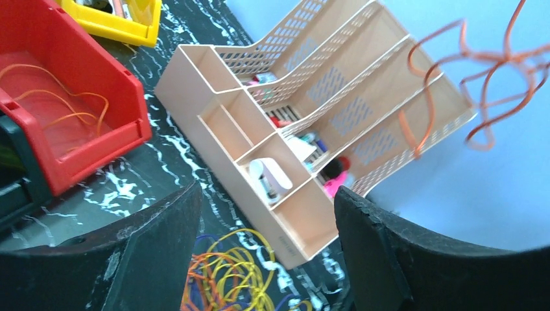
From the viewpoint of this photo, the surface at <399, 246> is 7.6 centimeters away.
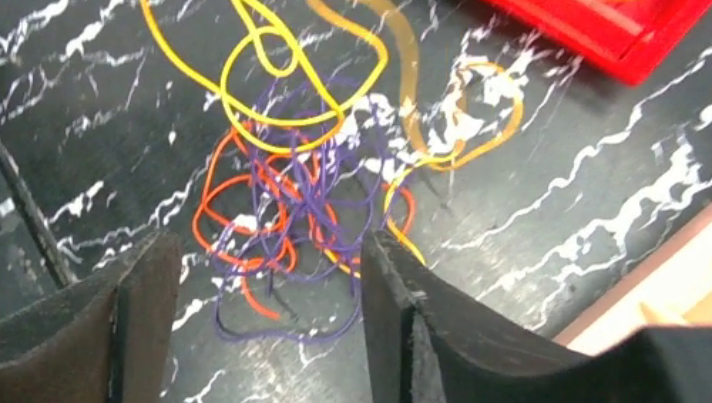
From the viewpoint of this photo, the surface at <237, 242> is 36.0 centimeters away.
